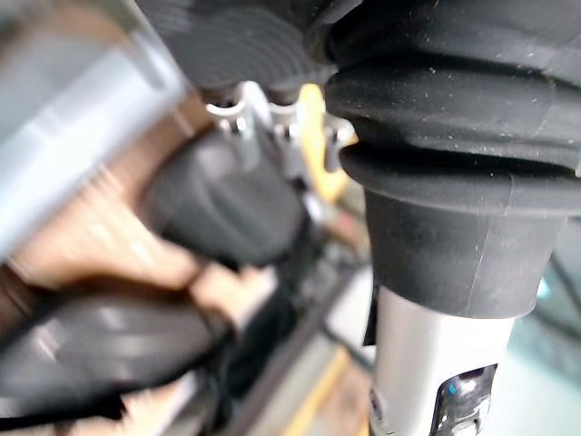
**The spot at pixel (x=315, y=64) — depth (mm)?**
86 mm.

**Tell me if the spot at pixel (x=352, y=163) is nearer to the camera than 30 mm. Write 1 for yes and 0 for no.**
0

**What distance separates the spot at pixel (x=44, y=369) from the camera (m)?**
0.201 m.

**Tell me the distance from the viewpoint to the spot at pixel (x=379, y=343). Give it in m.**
0.092 m.

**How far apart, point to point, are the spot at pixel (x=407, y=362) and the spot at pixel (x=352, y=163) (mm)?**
62 mm.

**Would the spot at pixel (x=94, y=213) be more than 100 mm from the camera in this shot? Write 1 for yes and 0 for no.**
1

